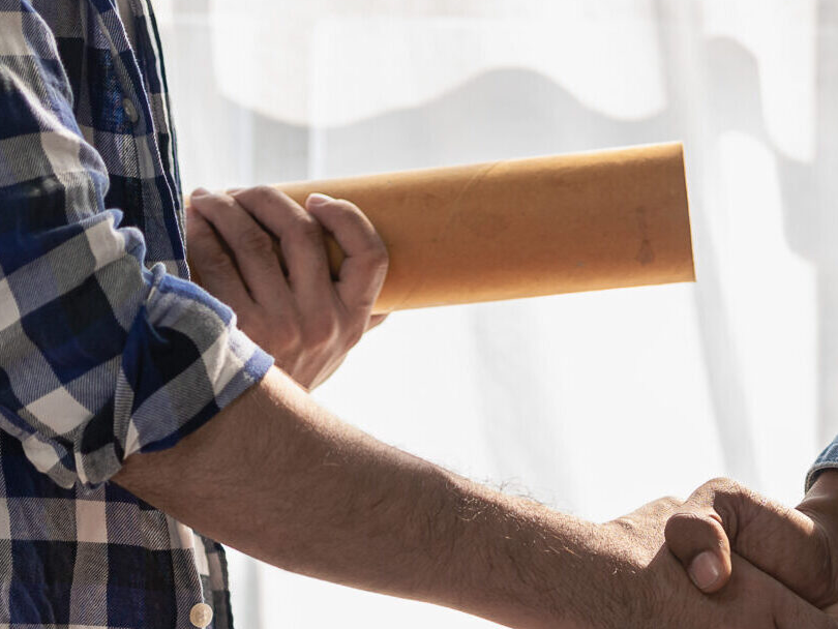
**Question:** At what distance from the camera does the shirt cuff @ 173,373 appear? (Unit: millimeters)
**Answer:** Depth: 1551 millimeters.

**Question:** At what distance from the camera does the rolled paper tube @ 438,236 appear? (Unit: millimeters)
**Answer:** Depth: 1817 millimeters.

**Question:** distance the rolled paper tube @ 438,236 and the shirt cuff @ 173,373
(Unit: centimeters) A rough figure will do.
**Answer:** Around 31 centimeters.

